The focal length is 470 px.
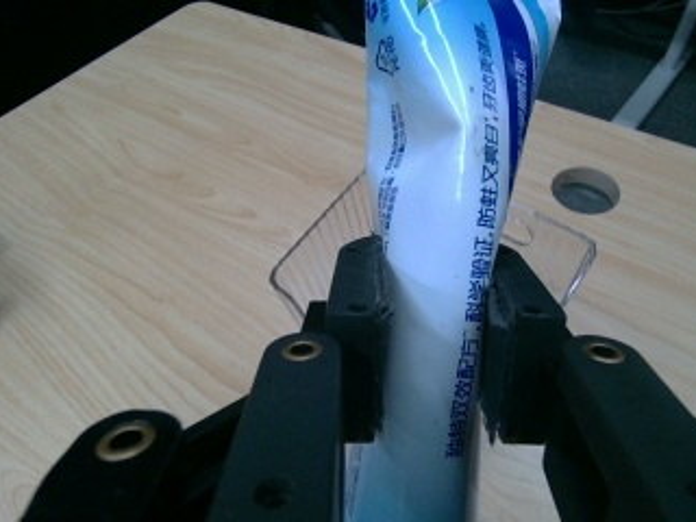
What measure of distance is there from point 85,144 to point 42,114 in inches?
3.59

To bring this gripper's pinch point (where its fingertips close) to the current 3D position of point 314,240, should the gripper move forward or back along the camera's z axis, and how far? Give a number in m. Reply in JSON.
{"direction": "forward", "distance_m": 0.108}

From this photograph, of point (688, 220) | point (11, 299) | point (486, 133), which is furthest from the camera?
point (11, 299)

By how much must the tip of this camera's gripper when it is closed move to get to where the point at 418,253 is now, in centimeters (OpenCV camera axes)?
(-0.6, -0.8, -2.8)

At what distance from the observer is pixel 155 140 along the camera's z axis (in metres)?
0.462

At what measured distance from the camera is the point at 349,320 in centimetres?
7.6

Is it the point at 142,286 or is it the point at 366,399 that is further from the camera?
the point at 142,286

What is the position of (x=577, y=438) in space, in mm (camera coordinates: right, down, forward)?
(33, 25, 65)

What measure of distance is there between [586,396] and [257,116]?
1.455 feet

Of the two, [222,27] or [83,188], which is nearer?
[83,188]

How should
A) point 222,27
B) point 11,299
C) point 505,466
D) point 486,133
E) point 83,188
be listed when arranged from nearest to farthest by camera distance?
point 486,133, point 505,466, point 11,299, point 83,188, point 222,27

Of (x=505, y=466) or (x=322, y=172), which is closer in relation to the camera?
(x=505, y=466)

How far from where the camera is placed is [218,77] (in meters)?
0.511

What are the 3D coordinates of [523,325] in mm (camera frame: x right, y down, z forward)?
(27, 10, 71)

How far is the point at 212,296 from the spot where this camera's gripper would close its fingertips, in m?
0.257

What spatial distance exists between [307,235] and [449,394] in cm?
14.2

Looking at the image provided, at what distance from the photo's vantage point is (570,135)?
0.378 m

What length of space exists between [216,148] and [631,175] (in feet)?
1.149

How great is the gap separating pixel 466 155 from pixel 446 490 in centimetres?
6.1

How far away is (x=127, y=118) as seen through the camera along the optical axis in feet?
1.608

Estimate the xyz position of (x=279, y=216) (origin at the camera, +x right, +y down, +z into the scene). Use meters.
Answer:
(-0.053, -0.035, 0.376)

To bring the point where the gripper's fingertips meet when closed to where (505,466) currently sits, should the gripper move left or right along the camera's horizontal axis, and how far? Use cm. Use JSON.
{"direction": "right", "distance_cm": 6.5}

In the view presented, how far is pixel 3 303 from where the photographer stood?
371mm

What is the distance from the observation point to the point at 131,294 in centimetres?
35.6

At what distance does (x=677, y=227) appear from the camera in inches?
12.22

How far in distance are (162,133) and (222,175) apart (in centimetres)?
9.9

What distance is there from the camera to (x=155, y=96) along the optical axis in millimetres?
506
